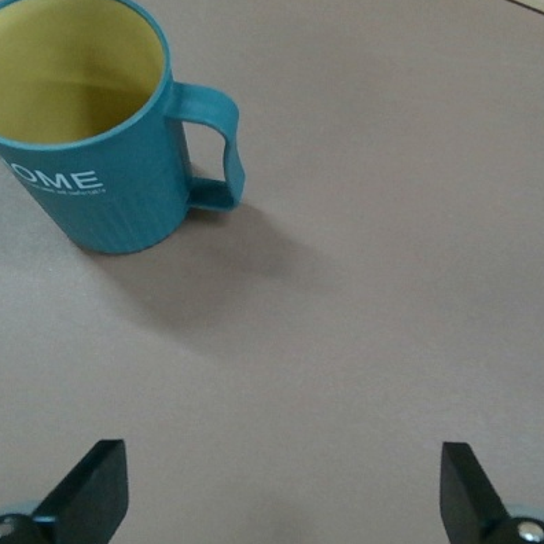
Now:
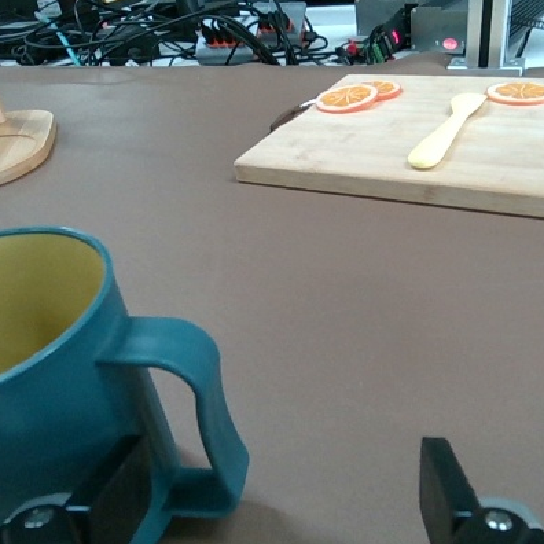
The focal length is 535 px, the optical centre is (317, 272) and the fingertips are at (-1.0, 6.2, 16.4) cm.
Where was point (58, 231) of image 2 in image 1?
out of view
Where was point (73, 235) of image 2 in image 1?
[125, 3]
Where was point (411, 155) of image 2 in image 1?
out of view
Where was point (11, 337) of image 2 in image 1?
[69, 70]
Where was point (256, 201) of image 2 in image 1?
out of view
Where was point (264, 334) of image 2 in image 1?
[249, 73]
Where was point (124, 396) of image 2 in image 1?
[174, 136]
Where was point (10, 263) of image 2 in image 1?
[67, 13]
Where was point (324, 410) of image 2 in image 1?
[295, 145]
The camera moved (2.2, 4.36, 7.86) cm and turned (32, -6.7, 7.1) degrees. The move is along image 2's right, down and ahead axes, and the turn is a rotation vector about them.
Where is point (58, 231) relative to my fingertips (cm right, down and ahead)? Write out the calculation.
Match in image 1: out of view, so can't triangulate
Depth by eye ≈ 17.2 cm
Right of the camera = (x − centre x) × depth / focal length = (58 − 317) × 17.2 / 535 = -8.3 cm
Down from the camera = (y − centre y) × depth / focal length = (231 − 272) × 17.2 / 535 = -1.3 cm
From the fingertips = (right, down, depth) − fingertips = (-8.3, -1.3, 17.2) − (-1.0, 6.2, 16.4) = (-7.3, -7.5, 0.8) cm
Would closing now pinch that exact spot? no
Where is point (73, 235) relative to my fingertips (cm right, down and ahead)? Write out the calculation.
Match in image 1: (125, 3)
Lens distortion: small
With the camera's turn undone = (125, 3) rotated by (-32, 6.7, -7.1) degrees = (198, 343)
Shift in x = 198 − 73 = 125 px
Pixels from centre = 198 − 317 = -119 px
Depth = (focal length × move right − pixels from centre × move ahead) / shift = (535 × 2.2 − (-119) × 7.86) / 125 = (1177 − (-935.34)) / 125 = 2112.34 / 125 = 16.9 cm
Right of the camera = (x − centre x) × depth / focal length = (73 − 317) × 16.9 / 535 = -7.7 cm
Down from the camera = (y − centre y) × depth / focal length = (235 − 272) × 16.9 / 535 = -1.2 cm
From the fingertips = (right, down, depth) − fingertips = (-7.7, -1.2, 16.9) − (-1.0, 6.2, 16.4) = (-6.7, -7.4, 0.5) cm
Would closing now pinch that exact spot? no
